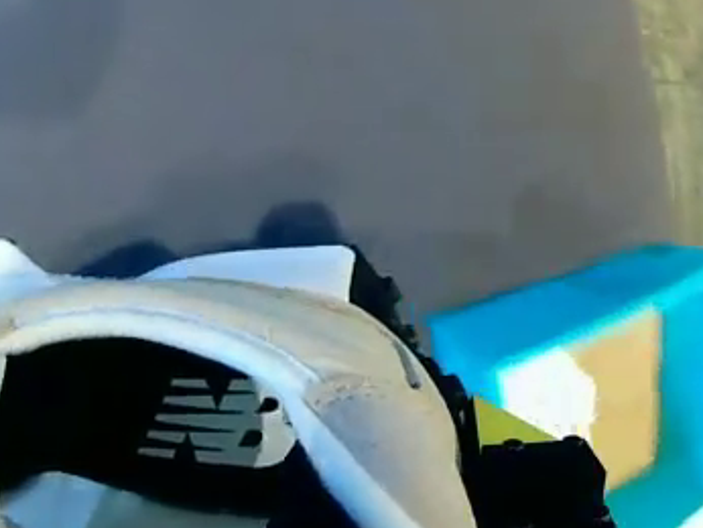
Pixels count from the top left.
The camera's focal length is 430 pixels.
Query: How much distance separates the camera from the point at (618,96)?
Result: 38.4 cm from the camera.
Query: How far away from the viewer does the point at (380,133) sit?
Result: Somewhere near 36.1 cm.
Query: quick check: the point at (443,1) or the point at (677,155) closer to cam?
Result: The point at (443,1) is in front.
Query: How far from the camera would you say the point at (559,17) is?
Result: I'd estimate 36.0 cm.
